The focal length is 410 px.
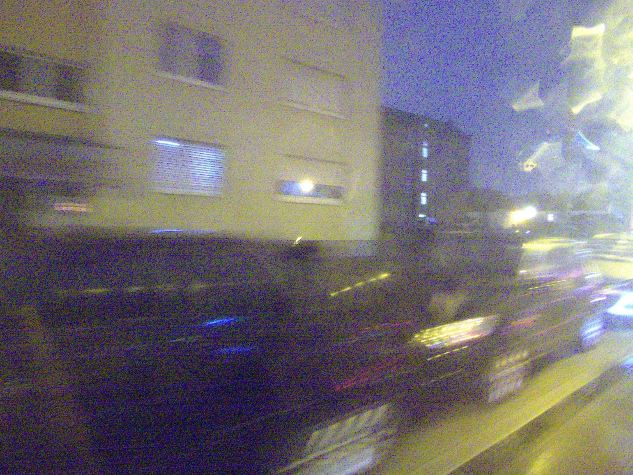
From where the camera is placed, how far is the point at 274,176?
39.5 ft

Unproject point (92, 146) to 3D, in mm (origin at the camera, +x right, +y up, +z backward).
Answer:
(-4528, 1774, -8477)

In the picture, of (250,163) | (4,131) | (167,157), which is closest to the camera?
(4,131)

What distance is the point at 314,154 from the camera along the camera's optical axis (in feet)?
42.0

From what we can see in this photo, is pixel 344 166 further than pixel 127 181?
Yes

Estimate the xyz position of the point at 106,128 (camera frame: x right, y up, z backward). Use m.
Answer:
(-4.84, 2.41, -9.61)

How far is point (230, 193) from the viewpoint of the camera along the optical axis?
1135cm

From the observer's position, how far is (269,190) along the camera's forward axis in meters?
12.0

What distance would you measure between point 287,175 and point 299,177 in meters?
0.41

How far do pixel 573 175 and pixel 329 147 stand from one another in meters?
11.6

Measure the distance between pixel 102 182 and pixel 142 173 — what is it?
0.89m

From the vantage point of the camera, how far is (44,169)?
9.30 metres

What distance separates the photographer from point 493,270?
523cm

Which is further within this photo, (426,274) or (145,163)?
(145,163)

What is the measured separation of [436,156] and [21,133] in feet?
218

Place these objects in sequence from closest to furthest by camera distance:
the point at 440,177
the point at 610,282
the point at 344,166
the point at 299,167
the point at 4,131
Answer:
the point at 610,282 → the point at 4,131 → the point at 299,167 → the point at 344,166 → the point at 440,177

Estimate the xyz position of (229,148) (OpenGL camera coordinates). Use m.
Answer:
(-2.38, 2.36, -11.25)

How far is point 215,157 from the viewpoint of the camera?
11.2 m

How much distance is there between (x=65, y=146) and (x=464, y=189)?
72783 millimetres

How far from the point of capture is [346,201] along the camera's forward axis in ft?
44.8

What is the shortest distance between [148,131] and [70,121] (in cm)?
161

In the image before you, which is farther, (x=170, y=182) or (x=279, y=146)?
(x=279, y=146)

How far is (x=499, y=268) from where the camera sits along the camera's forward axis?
524 cm
